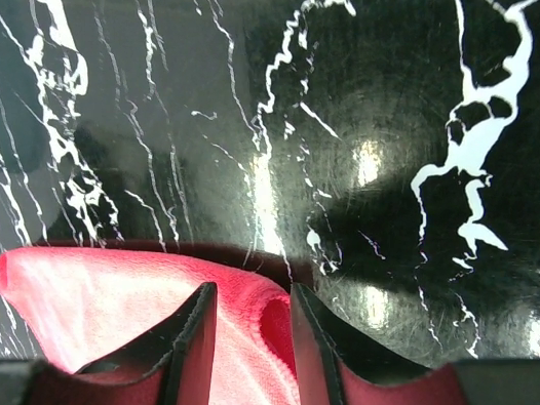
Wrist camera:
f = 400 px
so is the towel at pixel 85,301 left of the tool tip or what yep
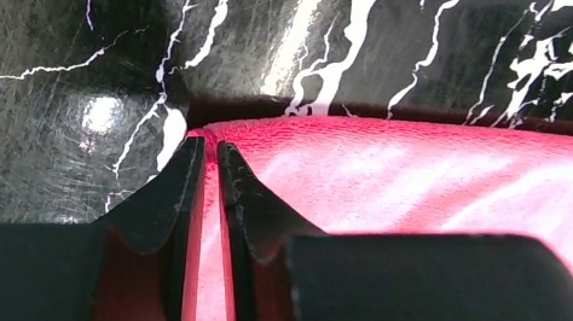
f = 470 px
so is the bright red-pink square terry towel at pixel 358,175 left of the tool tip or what nope
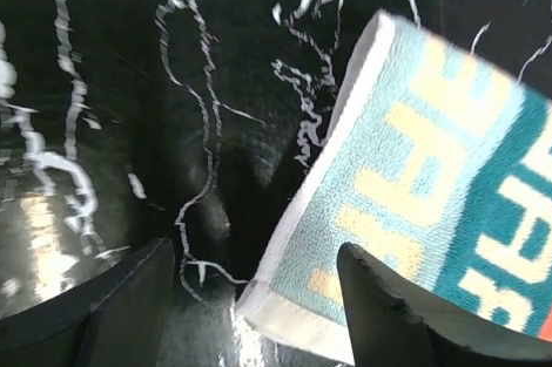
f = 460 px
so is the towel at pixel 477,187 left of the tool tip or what nope
